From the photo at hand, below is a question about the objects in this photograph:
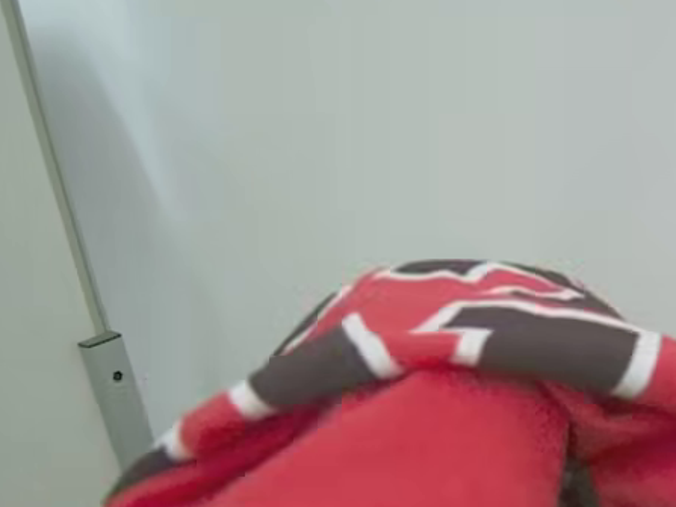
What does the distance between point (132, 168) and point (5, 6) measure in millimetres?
247

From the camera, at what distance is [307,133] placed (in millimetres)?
836

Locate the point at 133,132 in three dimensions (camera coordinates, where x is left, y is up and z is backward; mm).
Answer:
(236, 135, -1028)

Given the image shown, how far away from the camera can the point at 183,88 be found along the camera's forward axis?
37.25 inches

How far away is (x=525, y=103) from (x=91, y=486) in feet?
1.992

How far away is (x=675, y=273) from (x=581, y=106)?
15.7cm

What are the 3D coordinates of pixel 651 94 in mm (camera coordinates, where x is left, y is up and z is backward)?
(-240, 128, -581)

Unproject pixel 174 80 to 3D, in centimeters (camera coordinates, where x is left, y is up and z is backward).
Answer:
(17.3, 18.2, -95.4)

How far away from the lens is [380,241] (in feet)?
2.637

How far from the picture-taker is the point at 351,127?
0.796 m

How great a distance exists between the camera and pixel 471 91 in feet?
2.272

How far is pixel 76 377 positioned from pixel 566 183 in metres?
0.552

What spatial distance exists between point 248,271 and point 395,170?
0.264 metres

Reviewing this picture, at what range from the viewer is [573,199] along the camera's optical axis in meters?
0.642

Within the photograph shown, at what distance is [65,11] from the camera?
1.046 meters

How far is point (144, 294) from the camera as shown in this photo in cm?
110.1

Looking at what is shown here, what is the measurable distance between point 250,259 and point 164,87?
0.209m

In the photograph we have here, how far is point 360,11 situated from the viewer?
755 millimetres
